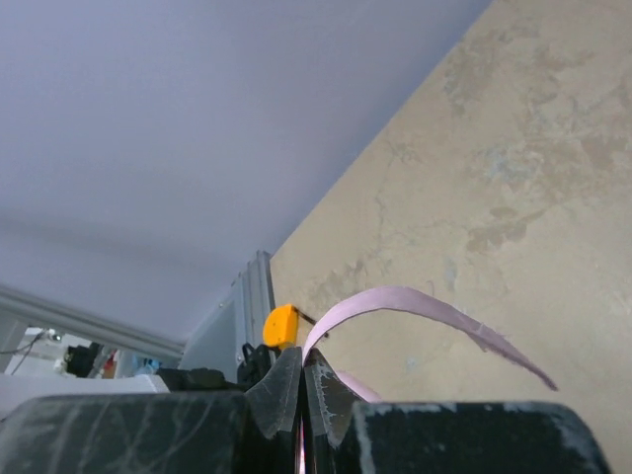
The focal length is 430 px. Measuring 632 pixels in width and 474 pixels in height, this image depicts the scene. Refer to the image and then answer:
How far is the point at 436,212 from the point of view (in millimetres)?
462

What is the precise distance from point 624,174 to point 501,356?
0.165m

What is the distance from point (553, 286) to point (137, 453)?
1.163ft

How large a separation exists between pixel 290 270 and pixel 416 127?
0.914 ft

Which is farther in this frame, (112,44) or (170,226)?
(170,226)

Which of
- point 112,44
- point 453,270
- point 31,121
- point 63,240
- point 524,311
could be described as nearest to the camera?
point 524,311

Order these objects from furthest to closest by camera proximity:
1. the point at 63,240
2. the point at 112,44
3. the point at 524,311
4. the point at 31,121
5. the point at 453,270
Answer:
1. the point at 63,240
2. the point at 31,121
3. the point at 112,44
4. the point at 453,270
5. the point at 524,311

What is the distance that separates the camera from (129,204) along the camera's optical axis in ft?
2.168

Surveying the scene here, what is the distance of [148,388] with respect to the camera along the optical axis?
0.439 metres

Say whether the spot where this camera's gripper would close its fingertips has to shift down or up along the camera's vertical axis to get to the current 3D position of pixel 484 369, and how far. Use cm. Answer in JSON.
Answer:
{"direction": "down", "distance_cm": 6.8}

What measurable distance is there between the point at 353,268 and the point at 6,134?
49.5 centimetres

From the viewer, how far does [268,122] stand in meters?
0.619

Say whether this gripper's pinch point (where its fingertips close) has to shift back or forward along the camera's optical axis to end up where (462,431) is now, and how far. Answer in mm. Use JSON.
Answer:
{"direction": "back", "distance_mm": 114}

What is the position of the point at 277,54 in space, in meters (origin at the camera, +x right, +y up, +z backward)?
(-0.050, 0.239, -0.564)

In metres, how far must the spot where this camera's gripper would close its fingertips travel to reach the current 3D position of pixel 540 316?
0.250

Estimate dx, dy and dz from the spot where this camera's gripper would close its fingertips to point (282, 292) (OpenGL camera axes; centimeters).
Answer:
(-4.7, -4.8, -51.0)

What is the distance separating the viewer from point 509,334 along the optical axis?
1.109ft

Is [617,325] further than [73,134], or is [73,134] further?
[73,134]

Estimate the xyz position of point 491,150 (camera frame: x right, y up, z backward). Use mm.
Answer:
(178, 88, -437)

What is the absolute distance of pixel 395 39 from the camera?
1.892 feet

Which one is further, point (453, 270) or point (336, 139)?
point (336, 139)

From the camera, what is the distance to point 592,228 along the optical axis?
32.1 cm

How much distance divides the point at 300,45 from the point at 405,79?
0.157m

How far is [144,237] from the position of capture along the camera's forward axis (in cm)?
70.2

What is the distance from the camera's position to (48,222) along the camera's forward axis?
2.140 ft

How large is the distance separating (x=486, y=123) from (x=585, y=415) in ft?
0.983

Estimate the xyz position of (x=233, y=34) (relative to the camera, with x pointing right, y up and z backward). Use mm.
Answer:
(-104, 256, -540)
